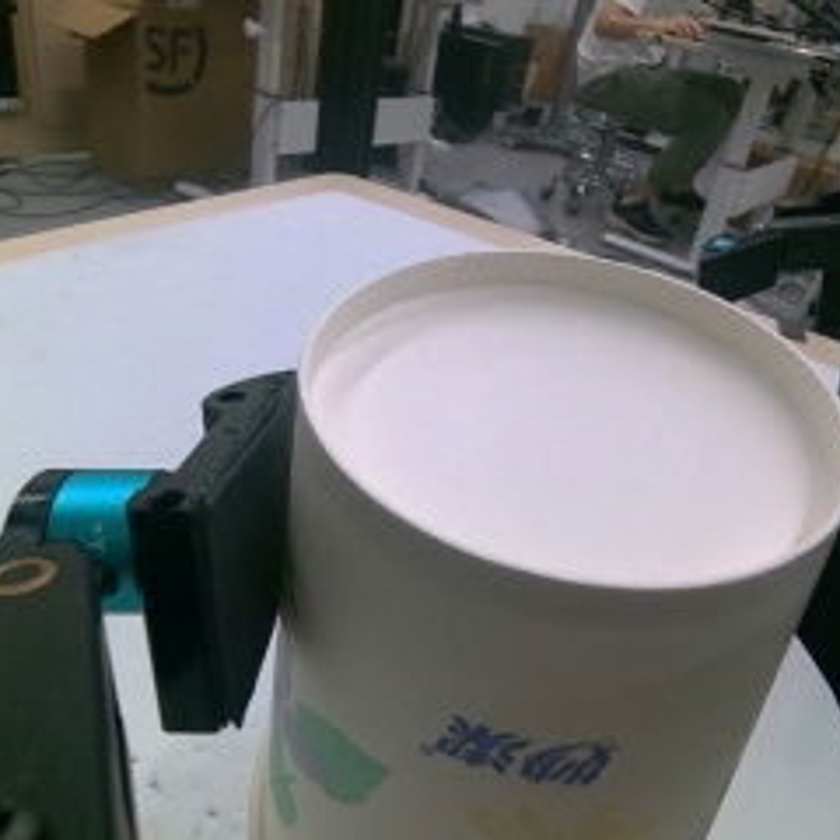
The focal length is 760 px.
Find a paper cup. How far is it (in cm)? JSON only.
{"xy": [568, 579], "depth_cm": 6.4}
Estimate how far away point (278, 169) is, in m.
2.304
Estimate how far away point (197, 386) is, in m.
0.346
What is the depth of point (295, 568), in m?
0.085
